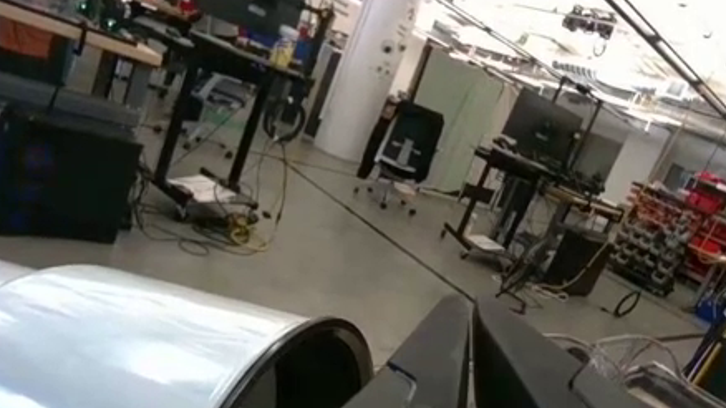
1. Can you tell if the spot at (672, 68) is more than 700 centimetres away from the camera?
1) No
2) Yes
1
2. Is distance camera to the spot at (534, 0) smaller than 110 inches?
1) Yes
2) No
2
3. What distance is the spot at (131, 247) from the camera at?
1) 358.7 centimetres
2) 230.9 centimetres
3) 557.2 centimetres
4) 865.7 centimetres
2
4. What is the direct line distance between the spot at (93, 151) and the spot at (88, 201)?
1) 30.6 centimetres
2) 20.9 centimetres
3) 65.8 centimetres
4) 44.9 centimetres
2
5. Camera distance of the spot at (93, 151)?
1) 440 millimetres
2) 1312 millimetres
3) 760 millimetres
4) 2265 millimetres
4
